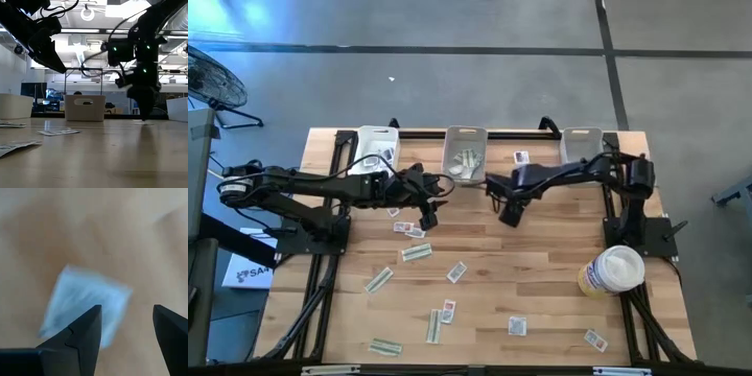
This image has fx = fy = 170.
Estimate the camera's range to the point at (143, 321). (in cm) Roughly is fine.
13
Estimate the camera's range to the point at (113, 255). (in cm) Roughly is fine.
12
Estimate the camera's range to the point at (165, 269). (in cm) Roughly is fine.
13
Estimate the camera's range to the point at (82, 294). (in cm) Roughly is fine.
12
